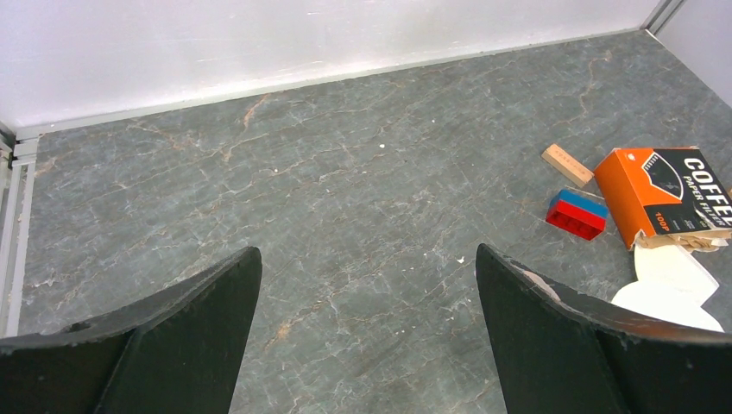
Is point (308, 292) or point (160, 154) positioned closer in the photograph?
point (308, 292)

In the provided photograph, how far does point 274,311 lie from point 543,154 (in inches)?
17.42

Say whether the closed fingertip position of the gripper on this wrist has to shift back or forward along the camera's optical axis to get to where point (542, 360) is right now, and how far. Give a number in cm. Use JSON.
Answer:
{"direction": "back", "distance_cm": 5.8}

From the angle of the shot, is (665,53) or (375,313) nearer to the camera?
(375,313)

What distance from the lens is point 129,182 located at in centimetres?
49.3

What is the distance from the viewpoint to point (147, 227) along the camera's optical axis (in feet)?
1.520

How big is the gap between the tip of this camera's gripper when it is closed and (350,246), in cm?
32.5

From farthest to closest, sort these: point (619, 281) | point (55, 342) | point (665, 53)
point (665, 53), point (619, 281), point (55, 342)

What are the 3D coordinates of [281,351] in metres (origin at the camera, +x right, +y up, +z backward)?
(-0.098, -0.156, -0.404)

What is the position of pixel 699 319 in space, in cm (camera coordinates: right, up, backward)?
(23.4, -8.0, -26.4)

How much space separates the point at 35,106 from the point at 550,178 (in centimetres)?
74.4

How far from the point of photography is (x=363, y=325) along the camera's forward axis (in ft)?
1.394

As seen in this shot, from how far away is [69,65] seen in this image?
48.9cm

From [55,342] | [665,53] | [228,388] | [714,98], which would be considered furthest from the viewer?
[665,53]

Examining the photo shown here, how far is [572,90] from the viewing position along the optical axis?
2.129 feet

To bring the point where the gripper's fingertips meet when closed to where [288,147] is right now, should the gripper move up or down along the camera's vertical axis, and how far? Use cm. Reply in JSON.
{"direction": "up", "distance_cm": 10.6}

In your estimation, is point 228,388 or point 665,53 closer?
point 228,388

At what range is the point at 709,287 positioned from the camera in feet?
1.546

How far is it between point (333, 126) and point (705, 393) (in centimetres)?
54.8

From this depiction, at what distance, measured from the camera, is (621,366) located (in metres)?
0.062

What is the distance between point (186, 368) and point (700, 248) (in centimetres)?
63.6

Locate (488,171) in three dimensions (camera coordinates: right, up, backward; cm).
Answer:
(17.0, 5.4, -54.7)

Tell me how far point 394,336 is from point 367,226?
142 mm

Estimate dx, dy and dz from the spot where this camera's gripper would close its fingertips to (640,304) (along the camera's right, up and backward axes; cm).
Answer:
(19.4, -5.0, -11.5)

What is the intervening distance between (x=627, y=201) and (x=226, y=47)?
59.6 cm

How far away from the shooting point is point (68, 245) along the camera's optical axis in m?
0.444

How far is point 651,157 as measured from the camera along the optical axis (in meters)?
0.510
